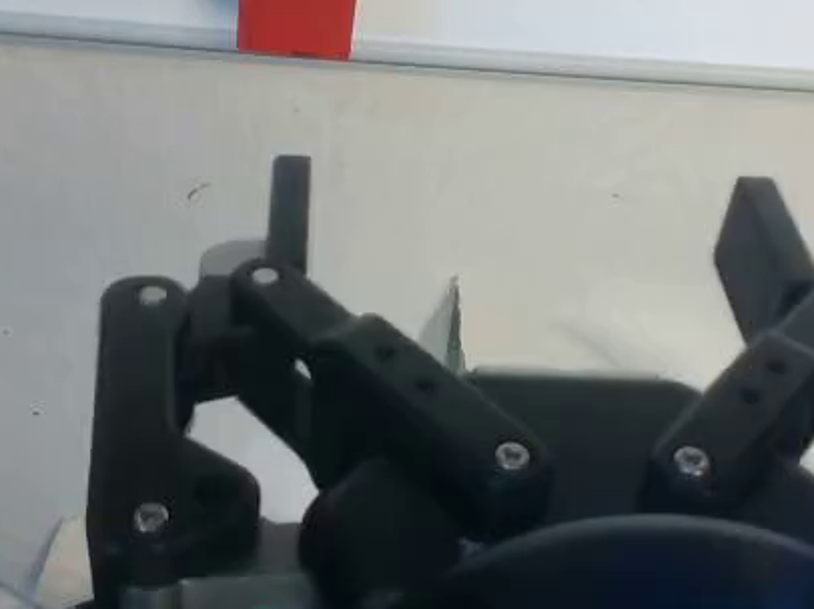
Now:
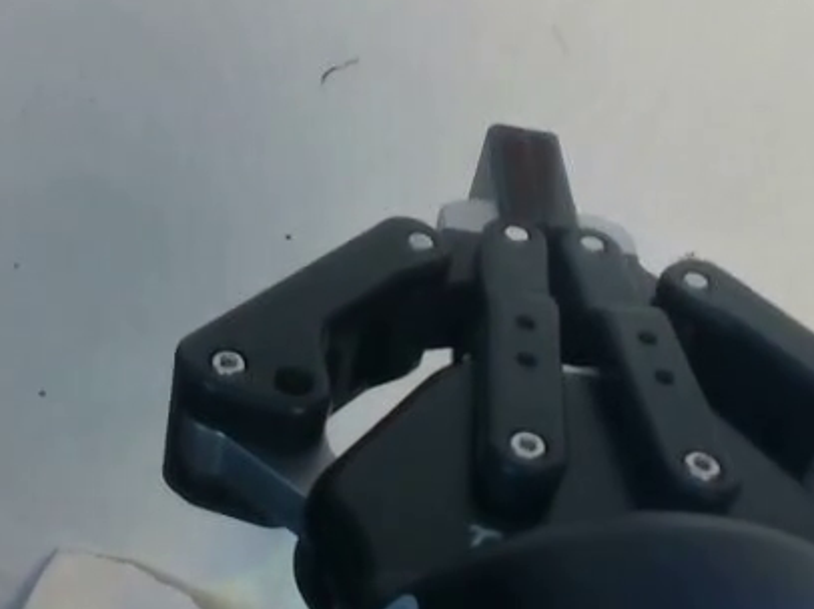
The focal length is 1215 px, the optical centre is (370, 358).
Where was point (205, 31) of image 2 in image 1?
[108, 178]
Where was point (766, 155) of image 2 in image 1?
[488, 212]
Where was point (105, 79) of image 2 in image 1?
[47, 212]
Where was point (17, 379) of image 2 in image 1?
[17, 406]
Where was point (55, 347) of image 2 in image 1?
[40, 382]
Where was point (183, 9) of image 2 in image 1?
[91, 167]
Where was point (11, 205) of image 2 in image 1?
out of view
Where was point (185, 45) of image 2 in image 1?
[96, 187]
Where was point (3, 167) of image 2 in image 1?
out of view
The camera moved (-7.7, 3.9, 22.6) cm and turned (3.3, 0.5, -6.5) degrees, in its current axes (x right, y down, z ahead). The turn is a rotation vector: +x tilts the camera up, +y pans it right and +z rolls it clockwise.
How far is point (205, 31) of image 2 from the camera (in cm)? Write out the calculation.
Match in image 1: (108, 178)
Lens distortion: small
With the camera's turn undone = (108, 178) rotated by (-3.3, -0.5, 6.5) degrees = (117, 220)
Shift in y = 220 - 31 = 189 px
Pixels from centre = 220 - 358 = -138 px
Depth = (focal length * move down - pixels from centre * move ahead) / shift = (1215 * 3.9 - (-138) * 22.6) / 189 = (4738.5 - (-3118.8)) / 189 = 7857.3 / 189 = 41.6 cm
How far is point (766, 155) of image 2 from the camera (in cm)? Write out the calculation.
Match in image 1: (488, 212)
Lens distortion: small
With the camera's turn undone = (488, 212) rotated by (-3.3, -0.5, 6.5) degrees = (488, 296)
Shift in x = 488 - 766 = -278 px
Pixels from centre = 488 - 370 = 118 px
Depth = (focal length * move right - pixels from centre * move ahead) / shift = (1215 * (-7.7) - 118 * 22.6) / (-278) = (-9355.5 - 2666.8) / (-278) = -12022.3 / (-278) = 43.2 cm
